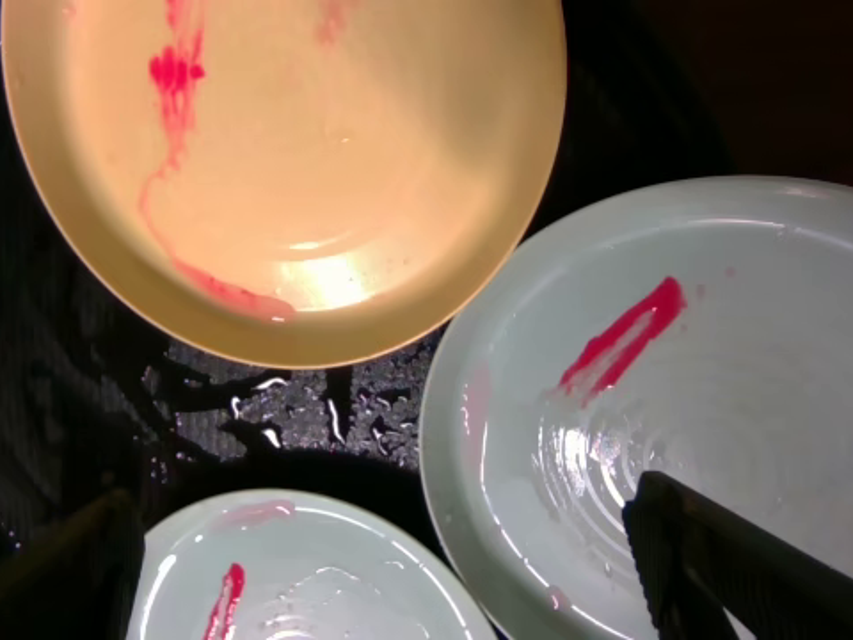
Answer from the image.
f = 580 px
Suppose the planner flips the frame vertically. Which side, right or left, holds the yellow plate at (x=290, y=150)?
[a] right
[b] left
b
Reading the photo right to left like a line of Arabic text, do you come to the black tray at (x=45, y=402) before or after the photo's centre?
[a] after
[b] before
a
